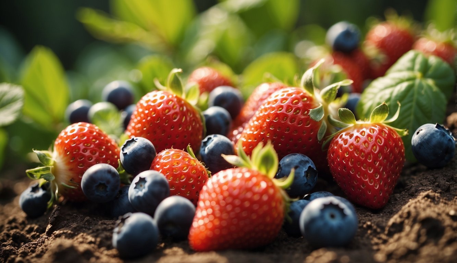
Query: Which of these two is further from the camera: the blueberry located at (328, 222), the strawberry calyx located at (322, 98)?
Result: strawberry calyx
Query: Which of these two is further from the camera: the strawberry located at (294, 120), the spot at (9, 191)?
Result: spot at (9, 191)
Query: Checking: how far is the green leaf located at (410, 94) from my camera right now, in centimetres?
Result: 20.8
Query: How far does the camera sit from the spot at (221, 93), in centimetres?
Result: 22.0
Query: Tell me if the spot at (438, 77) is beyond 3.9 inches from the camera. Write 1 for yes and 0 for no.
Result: 1
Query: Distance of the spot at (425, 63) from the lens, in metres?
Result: 0.219
